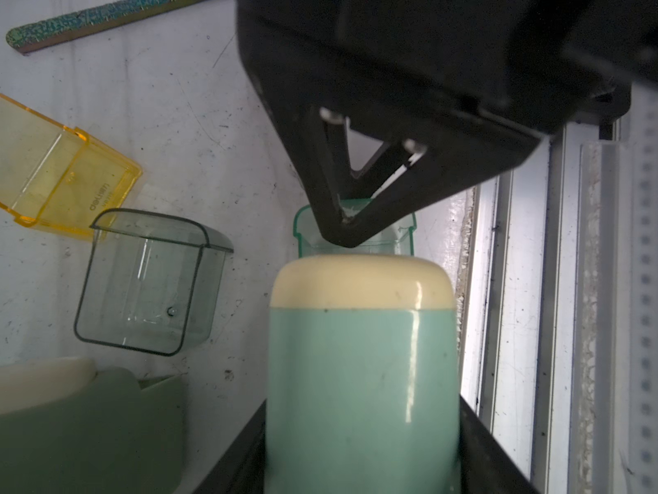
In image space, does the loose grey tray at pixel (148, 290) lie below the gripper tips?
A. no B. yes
A
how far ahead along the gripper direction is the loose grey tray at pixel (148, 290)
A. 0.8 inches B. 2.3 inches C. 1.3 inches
B
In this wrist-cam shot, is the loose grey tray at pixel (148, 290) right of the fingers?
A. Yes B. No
B
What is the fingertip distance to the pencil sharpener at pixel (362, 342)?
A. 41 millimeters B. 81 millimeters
A
